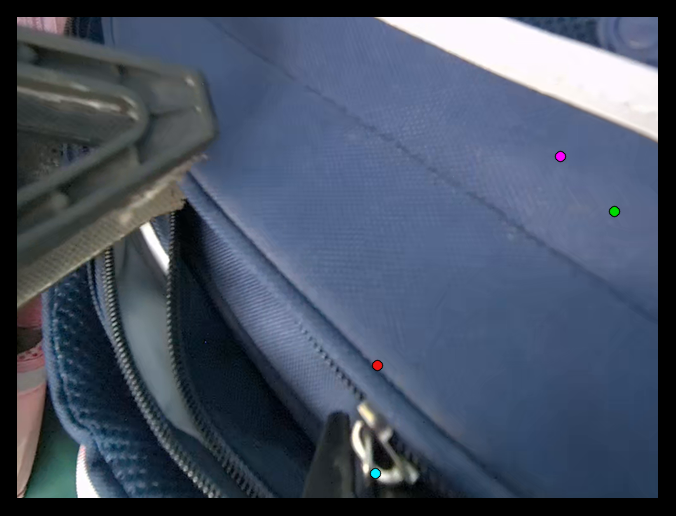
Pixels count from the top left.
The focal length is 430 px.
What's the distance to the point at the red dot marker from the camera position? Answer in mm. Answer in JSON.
{"answer_mm": 91}

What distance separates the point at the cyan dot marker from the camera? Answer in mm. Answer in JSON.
{"answer_mm": 86}

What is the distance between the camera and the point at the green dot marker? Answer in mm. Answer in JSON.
{"answer_mm": 66}

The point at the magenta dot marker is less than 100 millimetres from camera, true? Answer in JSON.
{"answer": true}

